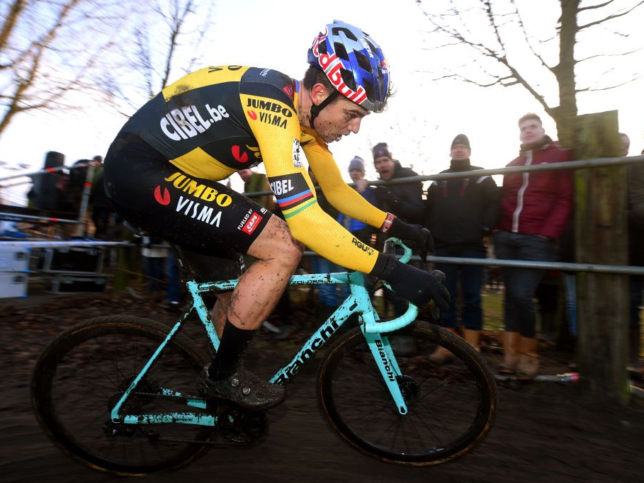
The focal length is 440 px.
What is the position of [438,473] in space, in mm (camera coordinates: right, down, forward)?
(610, 1221, 2323)

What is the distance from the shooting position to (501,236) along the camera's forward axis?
13.2ft

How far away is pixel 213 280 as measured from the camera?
7.92 ft

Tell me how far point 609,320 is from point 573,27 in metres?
6.71

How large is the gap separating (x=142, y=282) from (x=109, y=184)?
4.99 m

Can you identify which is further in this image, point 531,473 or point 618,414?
point 618,414

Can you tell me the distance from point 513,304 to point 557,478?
1.67 metres

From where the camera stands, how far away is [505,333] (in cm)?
394

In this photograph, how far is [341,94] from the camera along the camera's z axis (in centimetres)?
220

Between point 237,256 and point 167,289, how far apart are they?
4.07 m

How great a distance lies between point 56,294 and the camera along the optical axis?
6.68 metres

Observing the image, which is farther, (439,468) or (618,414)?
(618,414)

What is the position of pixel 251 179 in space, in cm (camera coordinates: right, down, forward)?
(-90, -79, 557)

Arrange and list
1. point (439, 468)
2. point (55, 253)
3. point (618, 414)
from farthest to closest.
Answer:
point (55, 253)
point (618, 414)
point (439, 468)

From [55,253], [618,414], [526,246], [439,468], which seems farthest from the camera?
[55,253]

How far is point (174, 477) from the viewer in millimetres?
2236

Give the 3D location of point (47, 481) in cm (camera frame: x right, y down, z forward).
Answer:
(-137, 119, 214)

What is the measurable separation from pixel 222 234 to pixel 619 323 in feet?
9.85

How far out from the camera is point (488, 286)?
9979 millimetres

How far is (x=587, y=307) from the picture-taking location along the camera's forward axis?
3.37 m

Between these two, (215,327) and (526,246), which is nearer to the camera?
(215,327)

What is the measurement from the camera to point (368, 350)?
234 cm

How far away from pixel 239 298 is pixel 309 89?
112cm
